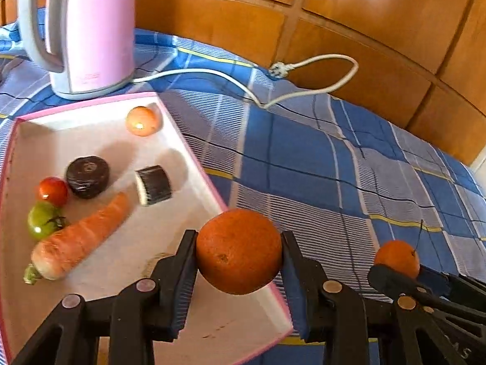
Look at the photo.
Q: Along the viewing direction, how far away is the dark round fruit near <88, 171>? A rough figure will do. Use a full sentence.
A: The depth of the dark round fruit near <88, 171> is 19cm.
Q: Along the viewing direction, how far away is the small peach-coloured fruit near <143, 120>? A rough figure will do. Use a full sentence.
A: The depth of the small peach-coloured fruit near <143, 120> is 26cm.
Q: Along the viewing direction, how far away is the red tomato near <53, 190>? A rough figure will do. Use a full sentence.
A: The depth of the red tomato near <53, 190> is 17cm.
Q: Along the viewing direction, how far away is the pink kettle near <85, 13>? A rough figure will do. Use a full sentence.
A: The depth of the pink kettle near <85, 13> is 22cm.
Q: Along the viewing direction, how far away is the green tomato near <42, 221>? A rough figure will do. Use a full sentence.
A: The depth of the green tomato near <42, 221> is 14cm.
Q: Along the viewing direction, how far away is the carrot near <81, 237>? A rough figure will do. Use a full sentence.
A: The depth of the carrot near <81, 237> is 15cm.
